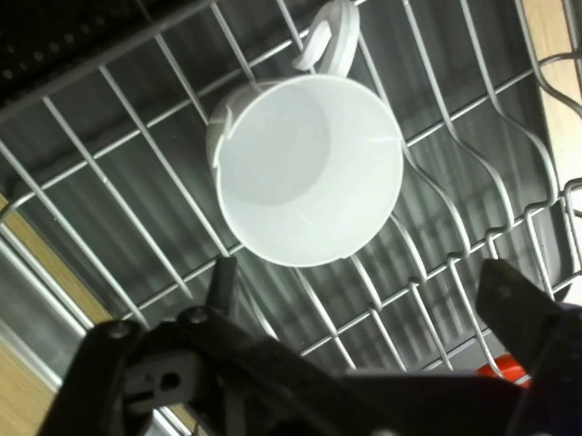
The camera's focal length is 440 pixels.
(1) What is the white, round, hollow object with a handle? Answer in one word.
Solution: Cup
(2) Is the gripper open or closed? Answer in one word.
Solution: Open
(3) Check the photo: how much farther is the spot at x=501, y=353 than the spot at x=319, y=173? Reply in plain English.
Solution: Something like 118 mm.
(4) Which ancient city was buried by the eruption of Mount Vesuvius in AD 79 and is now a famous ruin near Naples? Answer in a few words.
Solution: Pompeii
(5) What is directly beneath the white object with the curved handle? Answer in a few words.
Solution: A metal wire rack
